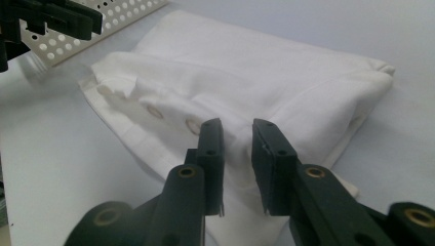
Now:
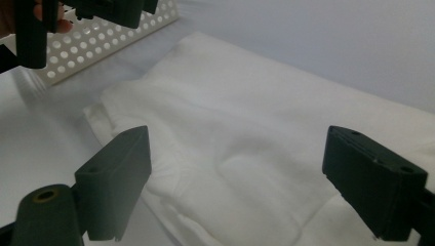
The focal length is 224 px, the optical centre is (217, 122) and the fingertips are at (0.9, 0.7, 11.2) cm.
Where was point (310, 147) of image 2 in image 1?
[259, 83]
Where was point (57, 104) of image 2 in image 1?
[57, 80]
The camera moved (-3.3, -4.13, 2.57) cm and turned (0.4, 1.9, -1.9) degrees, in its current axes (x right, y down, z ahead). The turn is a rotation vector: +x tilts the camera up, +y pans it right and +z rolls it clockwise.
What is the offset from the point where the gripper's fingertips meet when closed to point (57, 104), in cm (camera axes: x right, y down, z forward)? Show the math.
In image 1: (57, 80)
Lens distortion: small
Without the rotation = (57, 80) rotated by (-0.4, -1.9, 1.9) degrees = (47, 75)
Disparity in y = 75 − 104 = -29 px
Pixels from centre = 75 − 122 = -47 px
Depth = (focal length × move down − pixels from centre × move ahead) / disparity = (224 × (-4.13) − (-47) × 2.57) / (-29) = (-925.12 − (-120.79)) / (-29) = -804.33 / (-29) = 27.7 cm
Right of the camera = (x − centre x) × depth / focal length = (57 − 217) × 27.7 / 224 = -19.8 cm
Down from the camera = (y − centre y) × depth / focal length = (104 − 122) × 27.7 / 224 = -2.2 cm
Offset = (right, down, depth) − fingertips = (-19.8, -2.2, 27.7) − (0.9, 0.7, 11.2) = (-20.7, -2.9, 16.5) cm
Is that point where the fingertips would close? no
